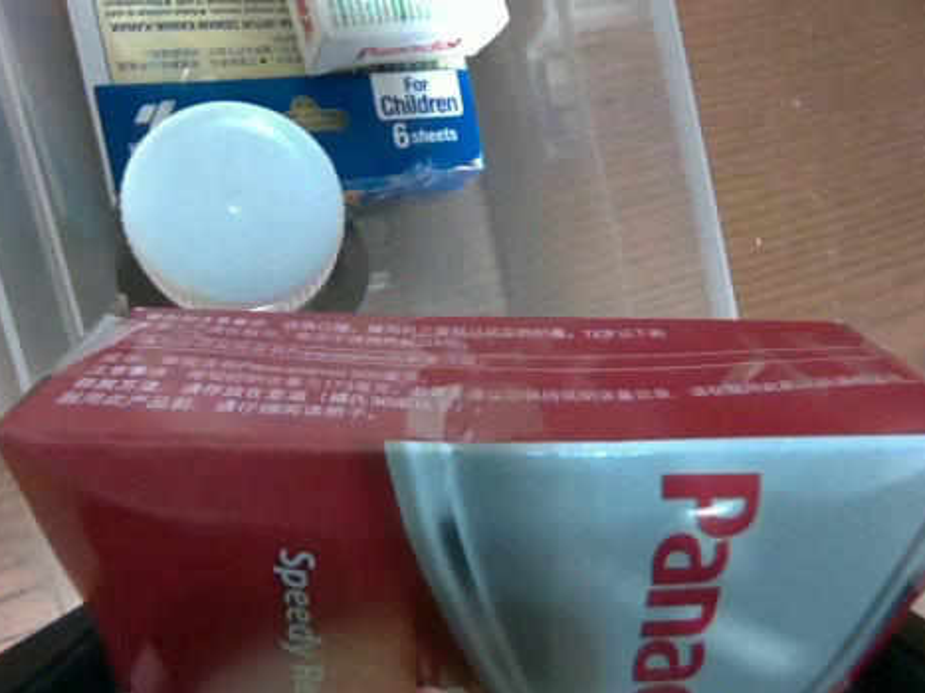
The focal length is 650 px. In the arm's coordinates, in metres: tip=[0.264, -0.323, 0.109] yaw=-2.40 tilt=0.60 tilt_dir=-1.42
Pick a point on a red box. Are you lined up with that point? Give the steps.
Red box: pixel (391, 513)
Spot straight below the gripper: (461, 585)
Offset right in the image ≈ -0.021 m
Offset up in the image ≈ 0.019 m
Image right, in the arm's axes = (cos(yaw), sin(yaw)) = (cos(-2.40), sin(-2.40)) = (-0.737, -0.675)
Image up, in the arm's axes = (-sin(yaw), cos(yaw)) = (0.675, -0.737)
Move = offset right × image right + offset up × image up = -0.021 × (-0.737, -0.675) + 0.019 × (0.675, -0.737) = (0.028, 0.000) m
Goal = tip + move = (0.264, -0.323) + (0.028, 0.000) = (0.292, -0.323) m
Length of the move = √(0.028² + 0.000²) = 0.028 m
Lined up (within 0.02 m)? 0.028 ≥ 0.02, so no
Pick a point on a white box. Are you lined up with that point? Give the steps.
White box: pixel (355, 32)
Spot straight below the gripper: (461, 585)
Offset right in the image ≈ -0.006 m
Offset up in the image ≈ 0.114 m
Image right, in the arm's axes = (cos(yaw), sin(yaw)) = (cos(-2.40), sin(-2.40)) = (-0.737, -0.675)
Image up, in the arm's axes = (-sin(yaw), cos(yaw)) = (0.675, -0.737)
Move = offset right × image right + offset up × image up = -0.006 × (-0.737, -0.675) + 0.114 × (0.675, -0.737) = (0.081, -0.080) m
Goal = tip + move = (0.264, -0.323) + (0.081, -0.080) = (0.345, -0.403) m
Length of the move = √(0.081² + (-0.080)²) = 0.114 m
Lined up (within 0.02 m)? 0.114 ≥ 0.02, so no
